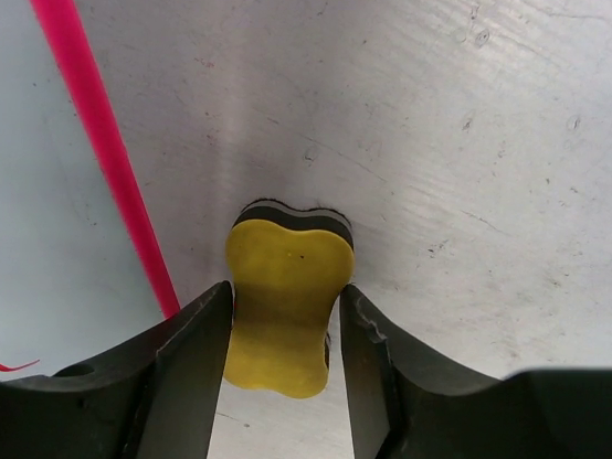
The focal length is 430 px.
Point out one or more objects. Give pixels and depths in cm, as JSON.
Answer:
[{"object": "small yellow eraser", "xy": [286, 306], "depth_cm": 13.3}]

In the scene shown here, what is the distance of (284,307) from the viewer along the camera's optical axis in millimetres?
133

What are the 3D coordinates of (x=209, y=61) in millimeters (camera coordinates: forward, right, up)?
(124, -27, 48)

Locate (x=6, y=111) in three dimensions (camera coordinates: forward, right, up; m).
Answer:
(0.135, -0.094, 0.037)

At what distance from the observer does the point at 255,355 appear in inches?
5.64

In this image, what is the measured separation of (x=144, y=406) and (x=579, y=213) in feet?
0.447

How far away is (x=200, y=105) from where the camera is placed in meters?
0.130

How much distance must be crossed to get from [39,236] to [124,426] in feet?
0.388

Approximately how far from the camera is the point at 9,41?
12.5 cm

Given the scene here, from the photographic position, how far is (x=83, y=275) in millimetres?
162

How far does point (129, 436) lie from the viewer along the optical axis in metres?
0.066

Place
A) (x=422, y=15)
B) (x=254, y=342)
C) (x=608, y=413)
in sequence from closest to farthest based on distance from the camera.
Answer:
(x=608, y=413)
(x=422, y=15)
(x=254, y=342)

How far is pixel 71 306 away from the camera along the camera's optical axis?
0.556 ft

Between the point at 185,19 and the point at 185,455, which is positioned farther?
the point at 185,19

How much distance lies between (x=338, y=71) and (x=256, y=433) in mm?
162

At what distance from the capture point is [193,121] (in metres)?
0.132

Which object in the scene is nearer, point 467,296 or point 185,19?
point 185,19

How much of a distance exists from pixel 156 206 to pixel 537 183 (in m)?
0.123
